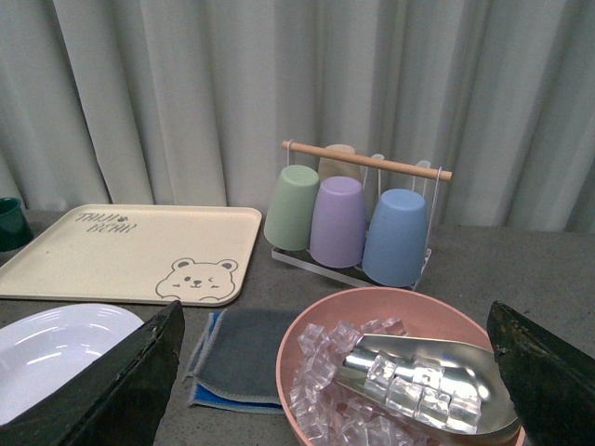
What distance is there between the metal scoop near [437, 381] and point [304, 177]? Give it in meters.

I get 0.294 meters.

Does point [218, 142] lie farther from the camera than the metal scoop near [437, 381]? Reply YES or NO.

YES

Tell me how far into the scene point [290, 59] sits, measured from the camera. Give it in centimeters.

That's 57.5 centimeters.

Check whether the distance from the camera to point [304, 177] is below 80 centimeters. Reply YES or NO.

YES

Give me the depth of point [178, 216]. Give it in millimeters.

Maybe 725 millimeters.

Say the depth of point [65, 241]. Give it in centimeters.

About 65.4 centimeters from the camera.

